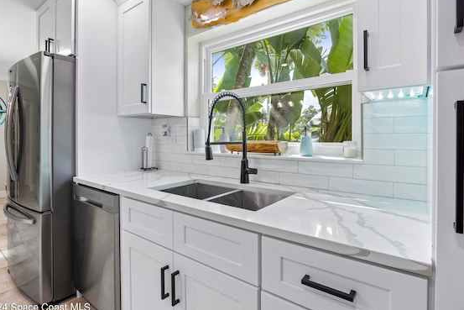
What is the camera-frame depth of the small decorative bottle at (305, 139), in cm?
162.9
